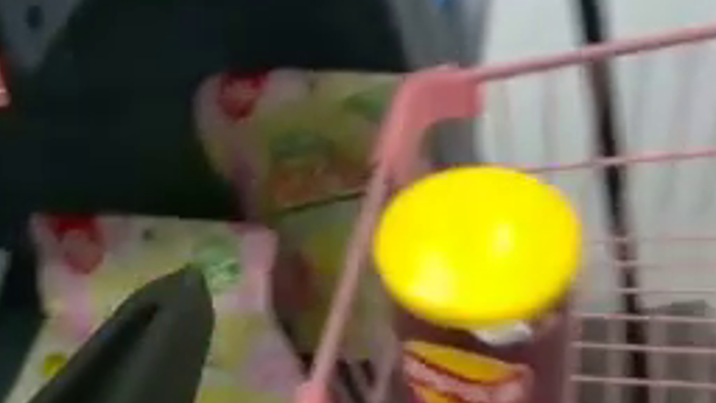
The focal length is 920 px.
What's the grasp width for the yellow lid? No need to be exact.
Answer:
66 mm
Estimate the camera's range to the yellow lid. No need to be exact.
Answer:
293 mm
